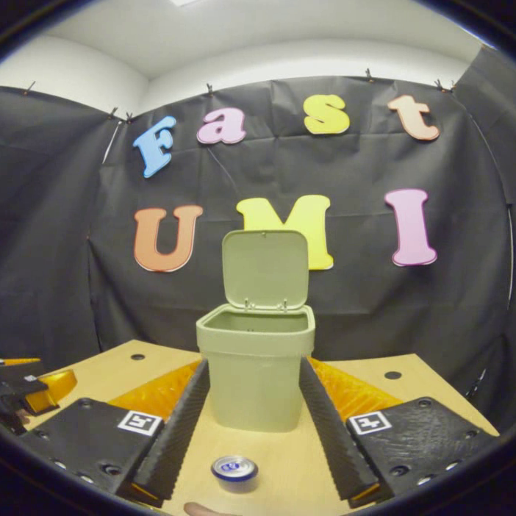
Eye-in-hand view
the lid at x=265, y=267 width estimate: 192 millimetres
